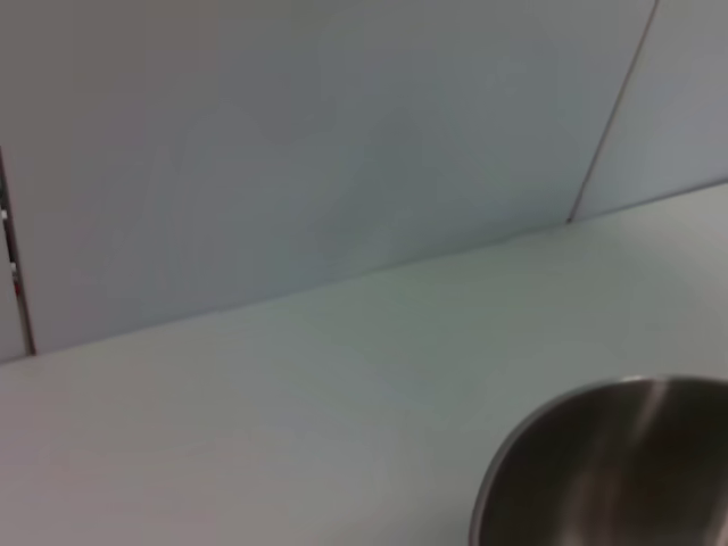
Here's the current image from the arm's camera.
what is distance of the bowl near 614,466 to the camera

around 11.4 inches

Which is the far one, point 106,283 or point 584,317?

point 584,317

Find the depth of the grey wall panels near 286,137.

around 14.3 inches

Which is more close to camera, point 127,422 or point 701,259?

point 127,422

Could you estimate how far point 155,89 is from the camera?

around 12.3 inches

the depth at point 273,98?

around 13.6 inches

